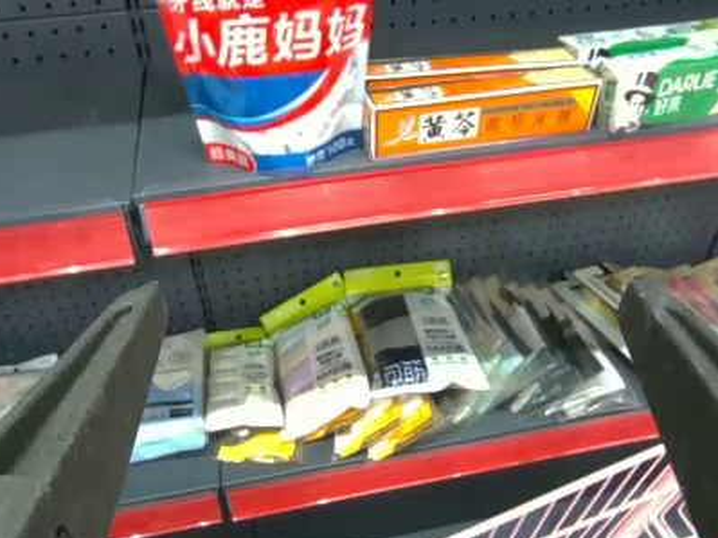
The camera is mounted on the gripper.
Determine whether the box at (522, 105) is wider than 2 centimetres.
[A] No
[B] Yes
B
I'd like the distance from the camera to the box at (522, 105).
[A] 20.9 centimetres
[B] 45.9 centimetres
B
